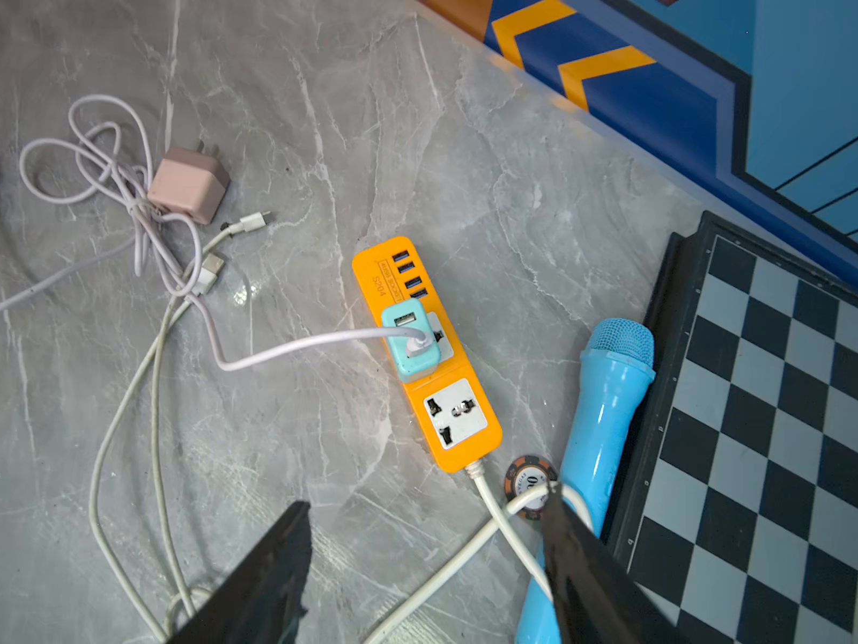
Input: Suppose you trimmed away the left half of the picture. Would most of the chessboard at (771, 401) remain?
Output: Yes
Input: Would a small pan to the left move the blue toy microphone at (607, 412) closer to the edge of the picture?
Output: Yes
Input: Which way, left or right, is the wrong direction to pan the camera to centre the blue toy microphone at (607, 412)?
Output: Left
